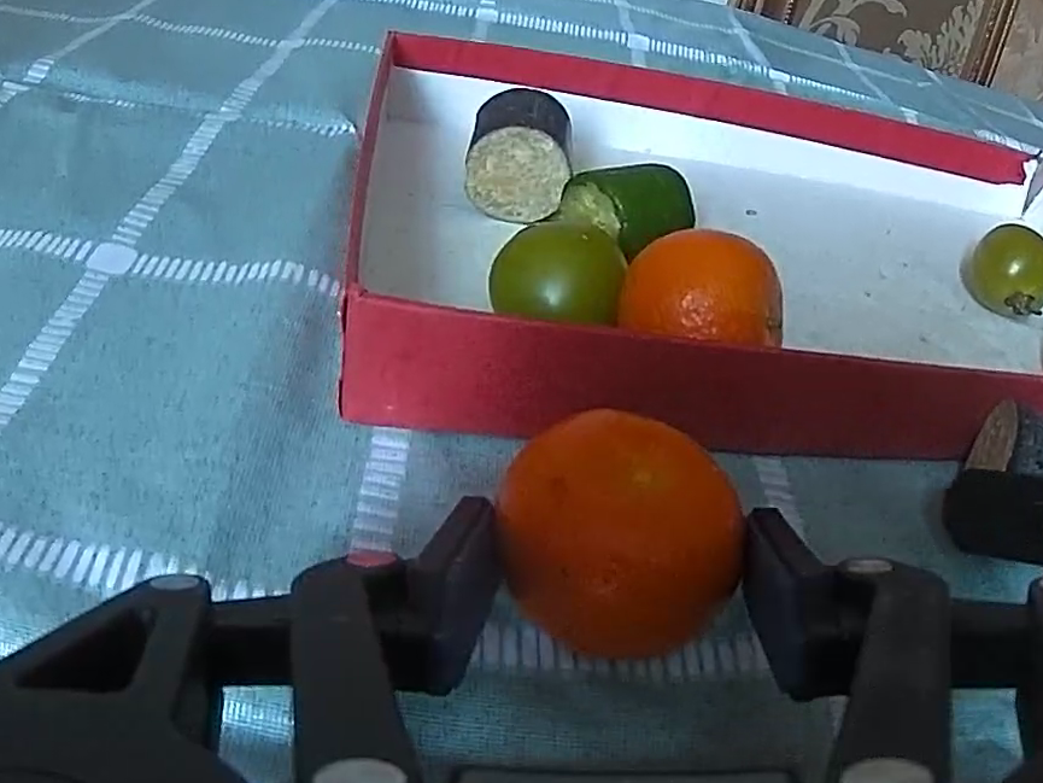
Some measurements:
Give me the width of the orange seen at (619, 525), please. (in centimetres)
Answer:
Approx. 4.0 centimeters
Compute the norm of the vector from the orange seen at (619, 525) to the red box seen at (866, 209). (in centimetres)
Answer:
Approx. 26.7 centimeters
I need to know which is nearer the camera, the green fruit seen at (551, 269) or the red box.
Answer:
The green fruit
